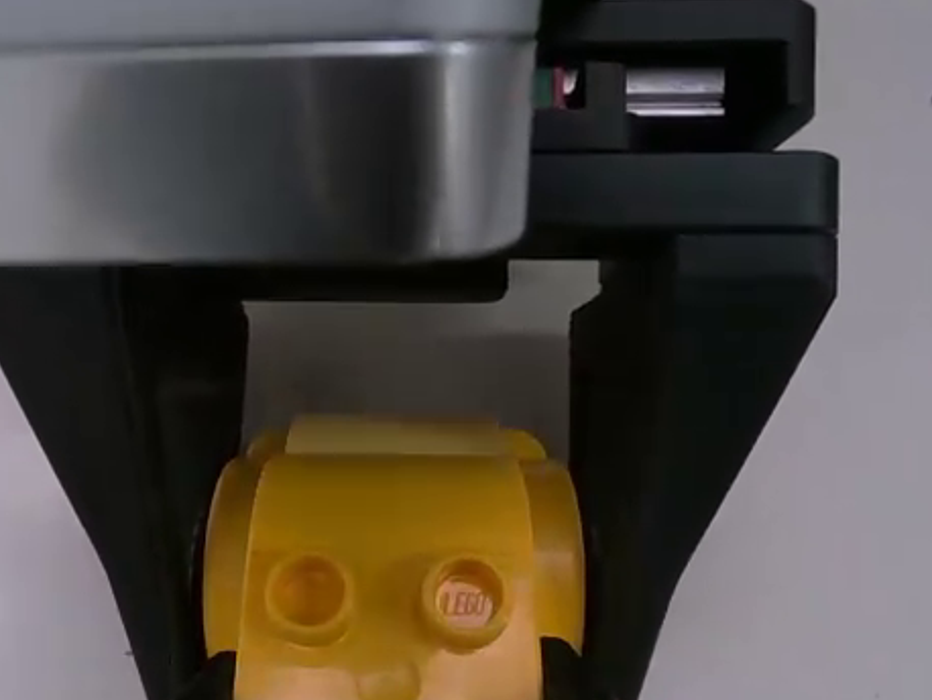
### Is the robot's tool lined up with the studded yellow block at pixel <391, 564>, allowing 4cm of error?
yes

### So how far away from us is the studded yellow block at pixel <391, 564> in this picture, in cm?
8.8cm

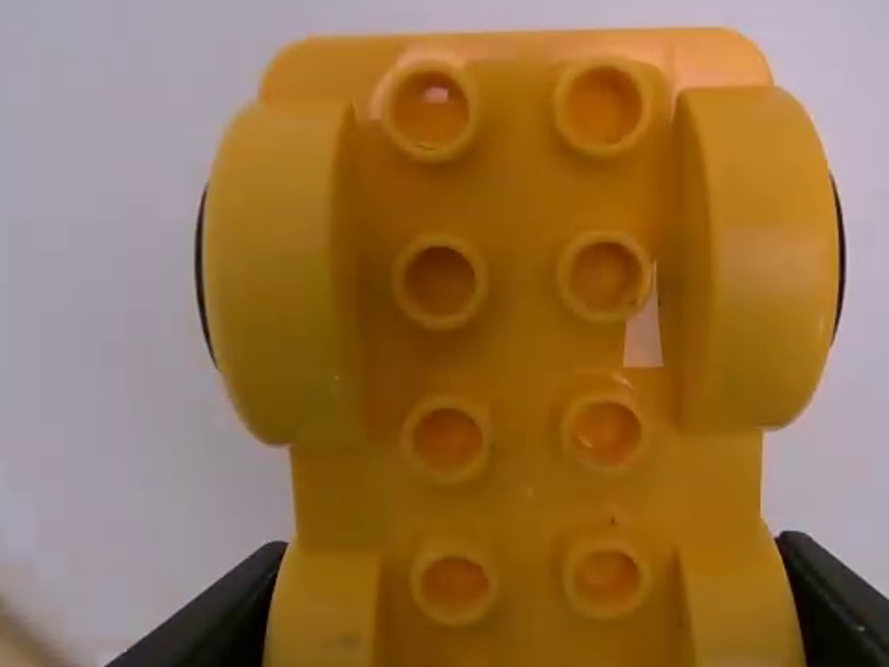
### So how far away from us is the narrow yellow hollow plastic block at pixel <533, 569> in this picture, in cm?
8.0cm

